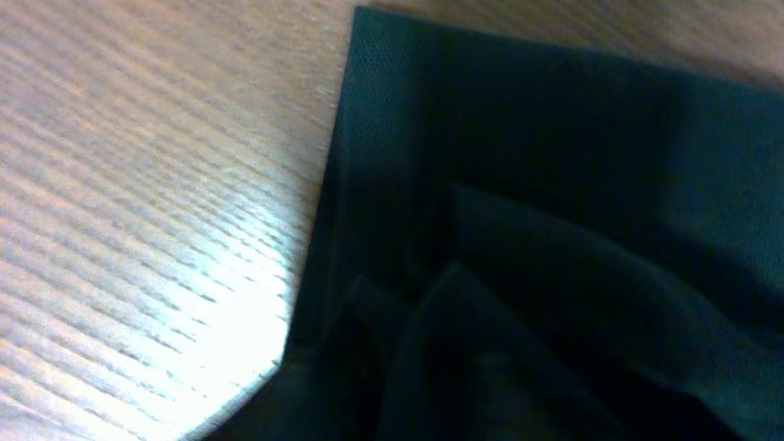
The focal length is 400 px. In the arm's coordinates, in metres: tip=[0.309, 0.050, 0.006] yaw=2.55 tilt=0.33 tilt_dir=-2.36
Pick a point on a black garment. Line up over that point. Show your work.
Black garment: pixel (540, 301)
Spot straight below the gripper: (388, 335)
Gap right in the image ≈ 0.042 m
Gap up in the image ≈ 0.009 m
Image right, in the arm's axes = (cos(yaw), sin(yaw)) = (cos(2.55), sin(2.55)) = (-0.830, 0.558)
Image up, in the arm's axes = (-sin(yaw), cos(yaw)) = (-0.558, -0.830)
Move = gap right × image right + gap up × image up = 0.042 × (-0.830, 0.558) + 0.009 × (-0.558, -0.830) = (-0.040, 0.016) m
Goal = tip + move = (0.309, 0.050) + (-0.040, 0.016) = (0.269, 0.066) m
Length of the move = √((-0.040)² + 0.016²) = 0.043 m
Lined up before the move (within 0.02 m)? 0.043 ≥ 0.02, so no
